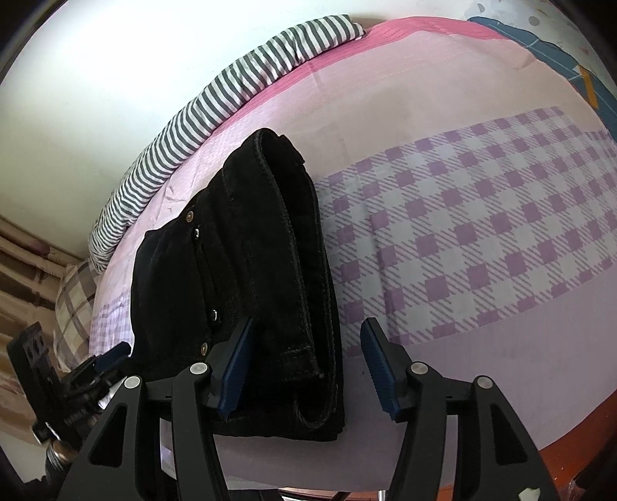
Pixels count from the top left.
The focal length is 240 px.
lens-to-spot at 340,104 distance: 240 millimetres
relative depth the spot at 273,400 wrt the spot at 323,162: -111 millimetres
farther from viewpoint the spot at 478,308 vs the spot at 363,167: the spot at 363,167
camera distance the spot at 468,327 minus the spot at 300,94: -191 millimetres
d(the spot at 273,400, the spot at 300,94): 379 millimetres
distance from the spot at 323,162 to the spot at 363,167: 44 millimetres
